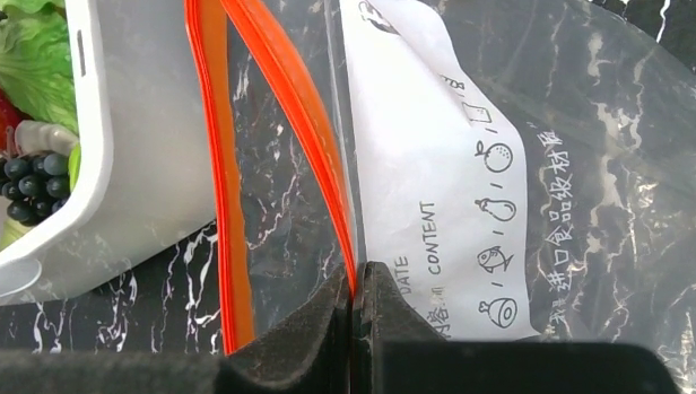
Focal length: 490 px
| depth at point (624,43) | 28.3 centimetres |
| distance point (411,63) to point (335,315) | 10.8 centimetres |
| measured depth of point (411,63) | 17.7 centimetres |
